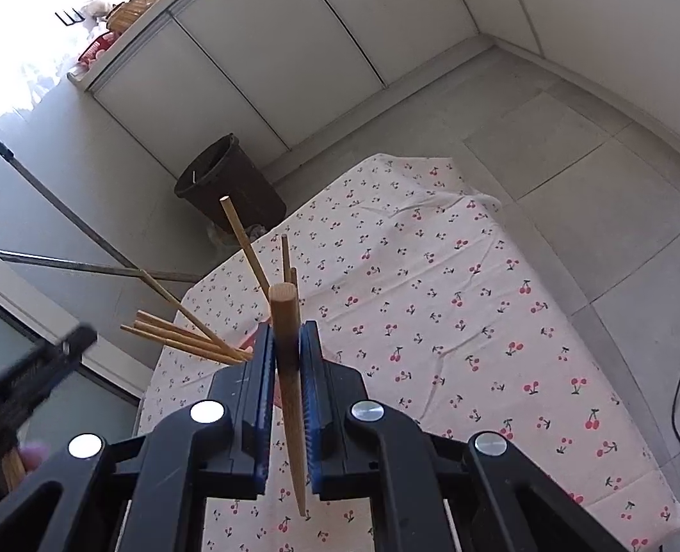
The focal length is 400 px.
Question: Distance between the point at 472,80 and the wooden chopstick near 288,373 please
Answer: 128.3 centimetres

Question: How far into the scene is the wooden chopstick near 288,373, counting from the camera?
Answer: 12.3 centimetres

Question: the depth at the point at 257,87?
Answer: 115.0 centimetres

